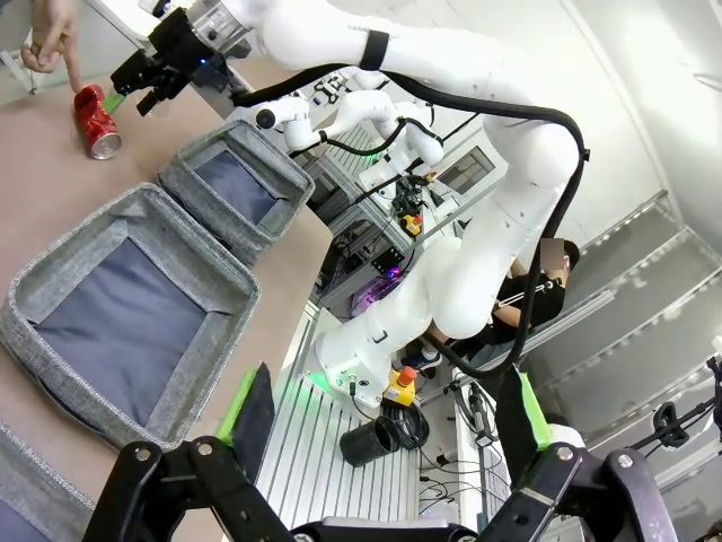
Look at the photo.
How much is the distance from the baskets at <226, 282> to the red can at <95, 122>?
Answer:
319 mm
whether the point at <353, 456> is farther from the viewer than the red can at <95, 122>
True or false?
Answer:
True
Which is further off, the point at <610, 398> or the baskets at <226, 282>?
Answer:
The point at <610, 398>
